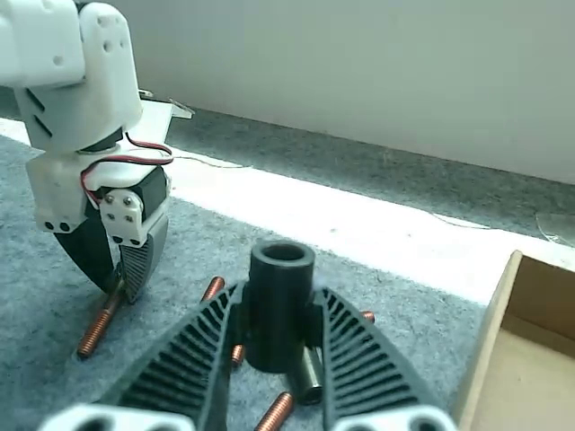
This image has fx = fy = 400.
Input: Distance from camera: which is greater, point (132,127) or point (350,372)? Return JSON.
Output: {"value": "point (132,127)"}
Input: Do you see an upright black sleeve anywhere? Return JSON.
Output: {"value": true}
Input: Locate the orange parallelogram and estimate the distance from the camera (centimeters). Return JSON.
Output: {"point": null, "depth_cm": null}
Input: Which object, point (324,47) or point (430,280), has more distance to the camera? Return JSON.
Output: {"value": "point (324,47)"}
